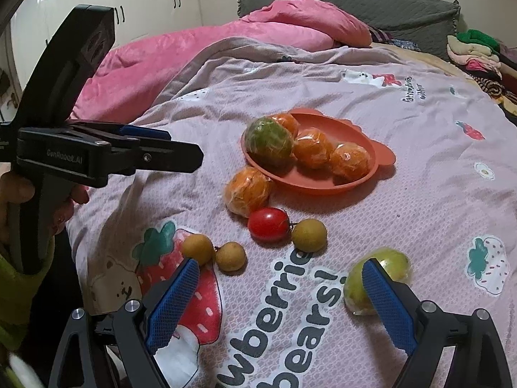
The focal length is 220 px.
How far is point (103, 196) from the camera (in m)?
0.217
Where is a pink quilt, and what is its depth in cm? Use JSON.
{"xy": [176, 56], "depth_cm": 37.8}
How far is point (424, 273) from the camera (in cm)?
13.1
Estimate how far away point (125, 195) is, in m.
0.211
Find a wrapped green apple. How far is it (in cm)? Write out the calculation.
Pixel: (269, 141)
Edges: (255, 161), (283, 127)
Size in pixels = √((283 − 255)² + (161 − 127)²) = 44 px
Physical size ≈ 4.4 cm
Depth = focal length × physical size ÷ size in pixels = 220 × 4.4 ÷ 44 = 22.0 cm
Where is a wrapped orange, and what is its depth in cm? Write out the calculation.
Pixel: (248, 190)
Edges: (231, 212), (263, 174)
Size in pixels = √((263 − 231)² + (212 − 174)²) = 50 px
Physical size ≈ 4.3 cm
Depth = focal length × physical size ÷ size in pixels = 220 × 4.3 ÷ 50 = 18.9 cm
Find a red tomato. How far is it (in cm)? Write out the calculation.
Pixel: (269, 223)
Edges: (247, 225), (291, 225)
Size in pixels = 291 − 247 = 44 px
Physical size ≈ 3.5 cm
Depth = focal length × physical size ÷ size in pixels = 220 × 3.5 ÷ 44 = 17.5 cm
